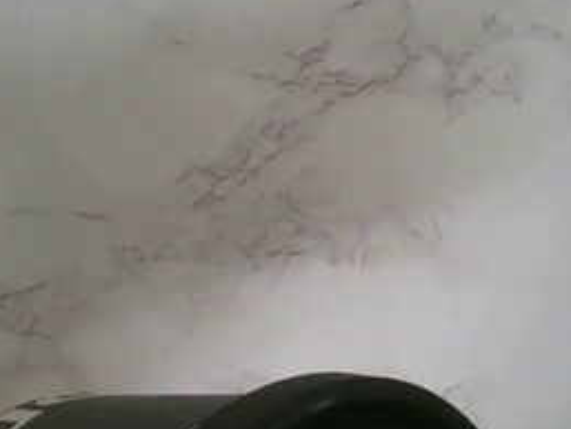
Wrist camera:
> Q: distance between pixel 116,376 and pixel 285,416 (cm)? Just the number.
11.6
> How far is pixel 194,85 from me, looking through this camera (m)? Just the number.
0.244
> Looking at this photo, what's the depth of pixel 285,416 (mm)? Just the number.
115
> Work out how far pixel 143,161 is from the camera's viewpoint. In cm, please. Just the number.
23.2
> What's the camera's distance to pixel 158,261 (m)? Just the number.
0.232
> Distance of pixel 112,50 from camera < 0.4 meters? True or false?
true
